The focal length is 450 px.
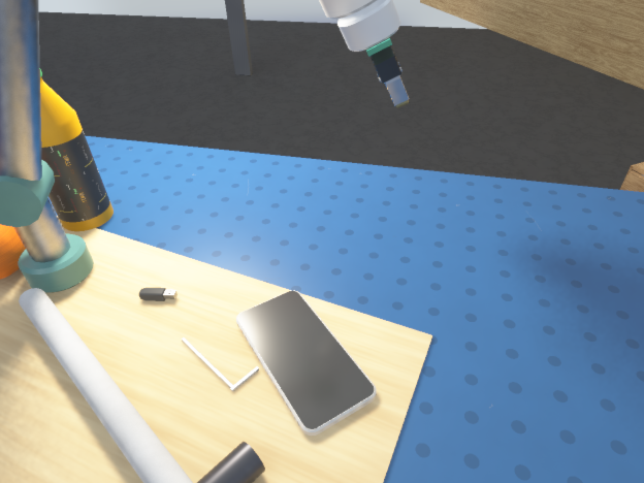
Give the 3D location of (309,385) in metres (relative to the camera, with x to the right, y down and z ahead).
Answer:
(-0.011, 0.125, 0.394)

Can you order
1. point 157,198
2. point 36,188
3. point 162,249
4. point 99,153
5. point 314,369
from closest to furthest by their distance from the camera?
point 314,369
point 36,188
point 162,249
point 157,198
point 99,153

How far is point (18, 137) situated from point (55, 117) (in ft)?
0.371

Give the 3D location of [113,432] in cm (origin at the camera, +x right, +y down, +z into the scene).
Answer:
(-16.2, 14.8, 35.4)

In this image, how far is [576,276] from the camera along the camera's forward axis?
50.5 cm

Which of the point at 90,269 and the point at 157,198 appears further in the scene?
the point at 157,198

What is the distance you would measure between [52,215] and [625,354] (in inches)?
22.97

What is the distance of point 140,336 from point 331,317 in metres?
0.191

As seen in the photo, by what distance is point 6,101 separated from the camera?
0.385 metres

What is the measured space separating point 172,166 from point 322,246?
312 millimetres

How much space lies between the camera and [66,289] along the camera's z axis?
506 mm

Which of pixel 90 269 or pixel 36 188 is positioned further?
pixel 90 269

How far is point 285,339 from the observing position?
17.09 inches

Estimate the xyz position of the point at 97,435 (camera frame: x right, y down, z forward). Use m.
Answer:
(-0.184, 0.159, 0.374)

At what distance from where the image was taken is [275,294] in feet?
1.612

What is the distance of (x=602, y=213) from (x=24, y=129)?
2.177 ft

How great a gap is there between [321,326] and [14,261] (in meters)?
0.350

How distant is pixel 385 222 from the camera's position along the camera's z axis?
591 mm

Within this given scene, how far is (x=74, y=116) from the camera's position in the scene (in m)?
0.528

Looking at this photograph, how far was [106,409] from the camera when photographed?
36.4 cm

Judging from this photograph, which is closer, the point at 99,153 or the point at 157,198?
the point at 157,198

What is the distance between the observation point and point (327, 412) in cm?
37.4

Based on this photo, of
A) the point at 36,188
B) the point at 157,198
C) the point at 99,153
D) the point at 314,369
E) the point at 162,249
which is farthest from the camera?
the point at 99,153
